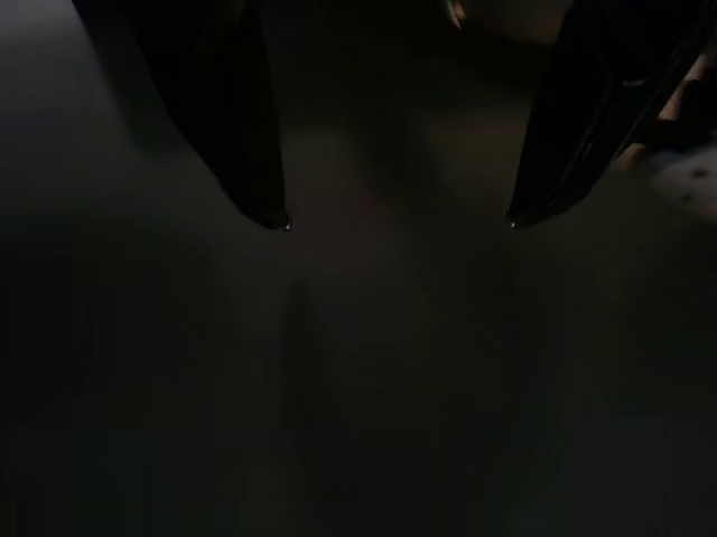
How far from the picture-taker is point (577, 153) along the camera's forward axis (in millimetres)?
77
